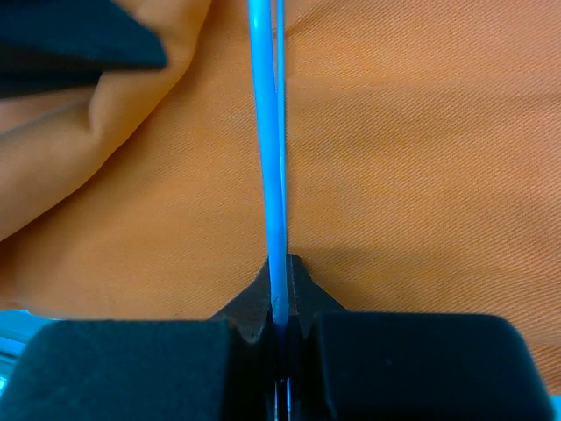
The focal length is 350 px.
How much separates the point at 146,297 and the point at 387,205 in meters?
0.112

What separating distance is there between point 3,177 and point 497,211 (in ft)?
0.648

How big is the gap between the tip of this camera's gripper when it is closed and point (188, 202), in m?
0.049

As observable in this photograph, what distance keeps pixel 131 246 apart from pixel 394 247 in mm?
116

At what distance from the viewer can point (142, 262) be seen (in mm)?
157

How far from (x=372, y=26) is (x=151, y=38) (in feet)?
0.282

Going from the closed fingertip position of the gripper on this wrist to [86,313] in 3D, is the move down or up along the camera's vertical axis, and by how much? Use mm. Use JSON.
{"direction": "down", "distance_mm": 25}

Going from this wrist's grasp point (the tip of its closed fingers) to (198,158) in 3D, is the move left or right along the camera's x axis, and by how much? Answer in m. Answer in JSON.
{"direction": "left", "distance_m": 0.036}

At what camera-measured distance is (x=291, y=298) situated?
0.317 feet

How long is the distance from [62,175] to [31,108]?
0.055 meters

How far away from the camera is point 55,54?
11.0 cm

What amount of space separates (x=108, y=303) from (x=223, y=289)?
60 millimetres

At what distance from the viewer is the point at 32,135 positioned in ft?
0.498

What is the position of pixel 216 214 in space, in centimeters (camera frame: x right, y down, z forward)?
(-2.9, 0.1, 14.8)

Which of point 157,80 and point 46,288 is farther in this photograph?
point 46,288

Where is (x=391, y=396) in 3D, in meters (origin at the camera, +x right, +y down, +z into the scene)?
(0.009, 0.016, 0.030)

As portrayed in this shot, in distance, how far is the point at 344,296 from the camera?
13.7 centimetres

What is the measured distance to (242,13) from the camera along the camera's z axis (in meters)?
0.149

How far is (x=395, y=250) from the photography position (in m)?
0.134

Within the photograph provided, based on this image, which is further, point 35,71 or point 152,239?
point 152,239

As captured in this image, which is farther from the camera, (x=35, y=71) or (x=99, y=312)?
(x=99, y=312)

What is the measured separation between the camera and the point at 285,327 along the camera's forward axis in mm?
87

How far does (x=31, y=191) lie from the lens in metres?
0.147

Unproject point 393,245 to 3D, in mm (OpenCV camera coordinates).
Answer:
(42, 13, 135)

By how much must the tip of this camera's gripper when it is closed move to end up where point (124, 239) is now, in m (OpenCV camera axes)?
(-0.073, -0.011, 0.012)
